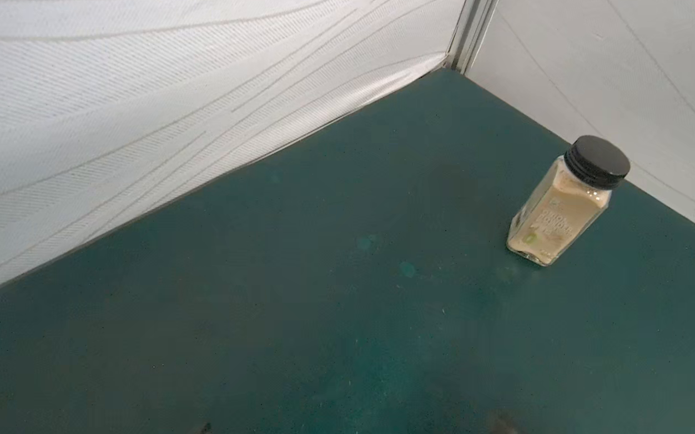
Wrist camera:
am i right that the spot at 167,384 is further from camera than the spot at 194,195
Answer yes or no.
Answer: No.
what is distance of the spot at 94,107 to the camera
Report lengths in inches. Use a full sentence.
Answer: The estimated depth of the spot at 94,107 from the camera is 10.0 in.
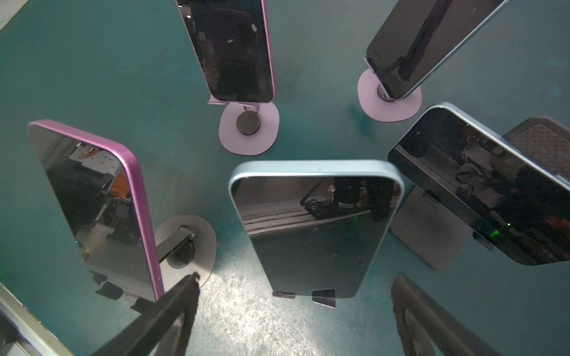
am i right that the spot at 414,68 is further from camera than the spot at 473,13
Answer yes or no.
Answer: Yes.
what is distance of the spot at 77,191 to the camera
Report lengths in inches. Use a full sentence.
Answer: The estimated depth of the spot at 77,191 from the camera is 5.0 in.
